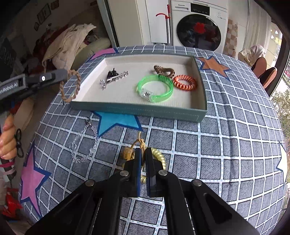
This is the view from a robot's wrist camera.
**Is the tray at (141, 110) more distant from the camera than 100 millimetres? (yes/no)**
yes

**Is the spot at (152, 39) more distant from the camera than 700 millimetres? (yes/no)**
yes

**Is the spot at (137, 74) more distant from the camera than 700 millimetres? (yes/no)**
no

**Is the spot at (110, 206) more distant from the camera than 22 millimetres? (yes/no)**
yes

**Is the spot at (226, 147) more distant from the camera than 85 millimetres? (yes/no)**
yes

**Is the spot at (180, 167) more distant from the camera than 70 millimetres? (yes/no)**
yes

